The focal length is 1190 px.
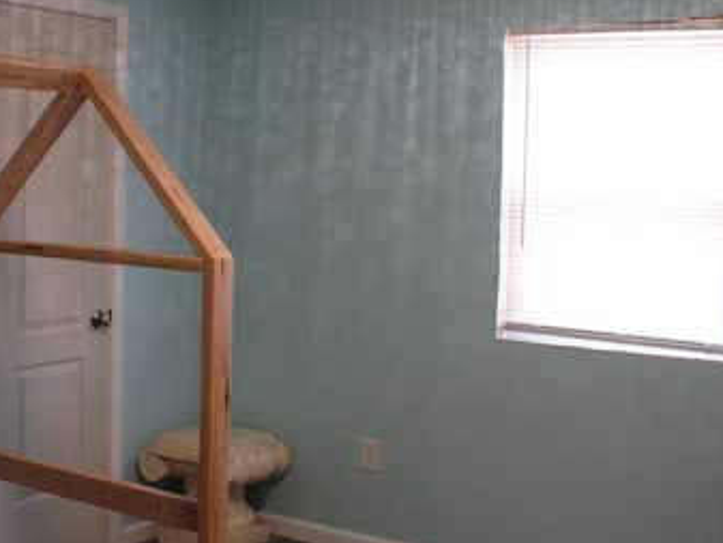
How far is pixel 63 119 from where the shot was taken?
3212 mm

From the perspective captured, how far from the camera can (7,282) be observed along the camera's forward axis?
12.4ft

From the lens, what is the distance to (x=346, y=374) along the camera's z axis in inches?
172

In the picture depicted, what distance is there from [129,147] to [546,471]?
1.87m

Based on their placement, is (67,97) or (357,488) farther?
(357,488)

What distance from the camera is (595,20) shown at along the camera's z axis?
3.83 metres

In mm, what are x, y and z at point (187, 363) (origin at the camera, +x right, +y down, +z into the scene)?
(-668, 355, 4561)

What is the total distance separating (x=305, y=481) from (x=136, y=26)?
1789 millimetres

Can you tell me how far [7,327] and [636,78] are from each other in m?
2.16

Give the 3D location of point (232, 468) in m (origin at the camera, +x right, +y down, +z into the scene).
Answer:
(-0.45, 0.69, 4.19)

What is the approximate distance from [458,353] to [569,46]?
1.09 meters

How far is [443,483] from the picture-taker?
4.20 meters

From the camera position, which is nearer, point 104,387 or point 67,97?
point 67,97

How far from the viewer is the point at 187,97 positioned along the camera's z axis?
4.46 meters

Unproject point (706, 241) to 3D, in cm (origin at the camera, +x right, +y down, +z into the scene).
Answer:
(106, -9, 378)

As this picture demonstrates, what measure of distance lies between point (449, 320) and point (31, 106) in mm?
1575

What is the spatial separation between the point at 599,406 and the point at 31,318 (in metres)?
1.87

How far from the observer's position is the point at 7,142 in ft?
12.0

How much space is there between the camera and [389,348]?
427 centimetres

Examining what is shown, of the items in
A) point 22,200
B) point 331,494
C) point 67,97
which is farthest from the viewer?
point 331,494

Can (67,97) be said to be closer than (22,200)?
Yes

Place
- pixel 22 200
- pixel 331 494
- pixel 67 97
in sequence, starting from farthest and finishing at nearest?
pixel 331 494 > pixel 22 200 > pixel 67 97

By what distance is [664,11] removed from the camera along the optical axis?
373 cm
